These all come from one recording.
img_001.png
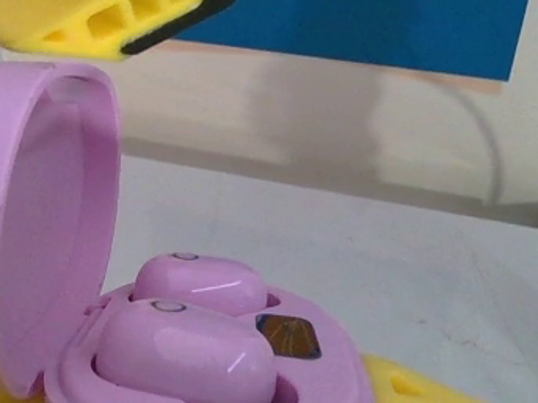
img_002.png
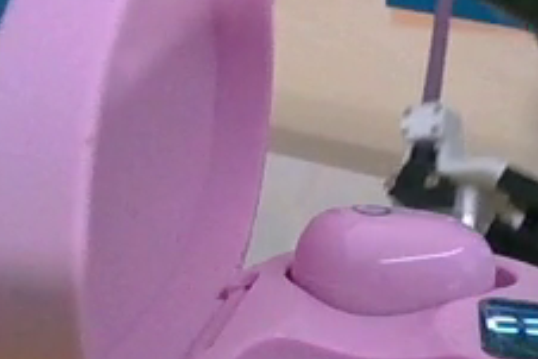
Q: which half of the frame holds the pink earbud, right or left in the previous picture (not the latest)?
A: Left.
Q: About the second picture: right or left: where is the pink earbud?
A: Right.
